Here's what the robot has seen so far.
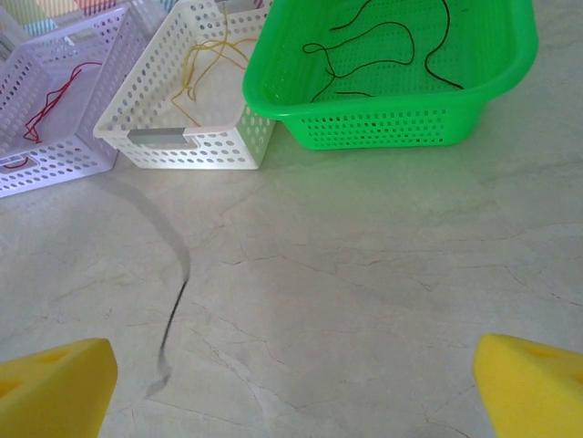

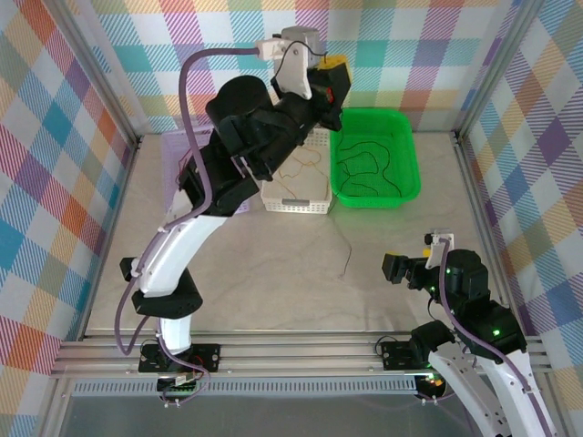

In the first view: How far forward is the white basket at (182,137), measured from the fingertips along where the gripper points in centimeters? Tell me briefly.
32 cm more.
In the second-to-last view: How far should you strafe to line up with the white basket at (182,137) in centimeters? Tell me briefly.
12 cm left, approximately.
